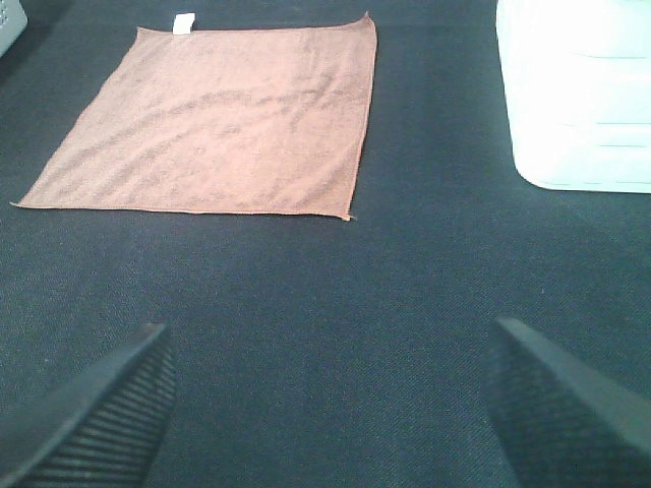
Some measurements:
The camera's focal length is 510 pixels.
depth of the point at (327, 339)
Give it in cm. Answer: Approx. 39.1 cm
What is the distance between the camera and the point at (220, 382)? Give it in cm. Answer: Approx. 37.6 cm
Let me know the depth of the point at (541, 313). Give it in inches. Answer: Approx. 15.4 in
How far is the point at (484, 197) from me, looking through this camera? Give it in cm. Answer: Approx. 46.9 cm
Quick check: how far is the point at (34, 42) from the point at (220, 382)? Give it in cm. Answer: Approx. 58.5 cm
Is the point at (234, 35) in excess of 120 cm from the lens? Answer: No
